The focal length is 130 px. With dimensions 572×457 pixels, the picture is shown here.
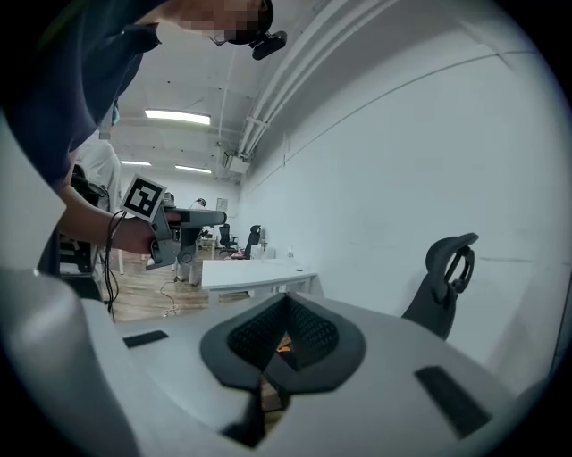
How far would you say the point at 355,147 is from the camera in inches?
34.15

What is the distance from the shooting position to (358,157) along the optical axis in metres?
0.846

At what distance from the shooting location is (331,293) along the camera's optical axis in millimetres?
996

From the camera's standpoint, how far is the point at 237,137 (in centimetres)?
289.2

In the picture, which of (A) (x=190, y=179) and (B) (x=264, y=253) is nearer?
(B) (x=264, y=253)

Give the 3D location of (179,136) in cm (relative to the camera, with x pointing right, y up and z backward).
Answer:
(-275.6, 246.1, -256.1)

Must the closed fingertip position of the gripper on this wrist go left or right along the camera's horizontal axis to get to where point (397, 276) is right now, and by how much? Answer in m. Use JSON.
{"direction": "right", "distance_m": 0.626}

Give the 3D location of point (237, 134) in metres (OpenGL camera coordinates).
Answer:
(-1.182, 2.405, -2.871)

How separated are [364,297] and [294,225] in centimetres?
104.6

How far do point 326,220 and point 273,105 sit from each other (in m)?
1.628

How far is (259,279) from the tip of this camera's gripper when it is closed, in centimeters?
84.5

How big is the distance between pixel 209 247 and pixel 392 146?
5.683 meters

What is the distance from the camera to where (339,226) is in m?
0.998

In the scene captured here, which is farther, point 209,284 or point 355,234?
point 355,234

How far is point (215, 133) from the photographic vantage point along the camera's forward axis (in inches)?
103.98

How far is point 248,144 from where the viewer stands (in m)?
2.356

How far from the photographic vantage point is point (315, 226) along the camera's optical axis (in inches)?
49.31

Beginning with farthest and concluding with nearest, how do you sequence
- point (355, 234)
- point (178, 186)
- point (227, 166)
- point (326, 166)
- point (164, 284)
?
point (178, 186), point (227, 166), point (164, 284), point (326, 166), point (355, 234)

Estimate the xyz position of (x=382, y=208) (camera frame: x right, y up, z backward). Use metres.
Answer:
(0.595, 0.128, -0.701)

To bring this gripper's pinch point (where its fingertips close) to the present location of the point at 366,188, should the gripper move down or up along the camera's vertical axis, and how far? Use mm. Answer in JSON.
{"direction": "up", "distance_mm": 328}

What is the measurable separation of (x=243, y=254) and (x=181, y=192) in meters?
3.833

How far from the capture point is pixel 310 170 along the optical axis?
1358 mm

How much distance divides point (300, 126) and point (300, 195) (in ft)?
3.407

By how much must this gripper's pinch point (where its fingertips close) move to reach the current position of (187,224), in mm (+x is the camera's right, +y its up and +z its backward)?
(-168, 62, -106)

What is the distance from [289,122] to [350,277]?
240.1cm

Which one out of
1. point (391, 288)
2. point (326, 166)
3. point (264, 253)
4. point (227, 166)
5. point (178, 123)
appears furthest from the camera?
point (227, 166)

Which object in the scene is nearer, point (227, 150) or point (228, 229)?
point (227, 150)
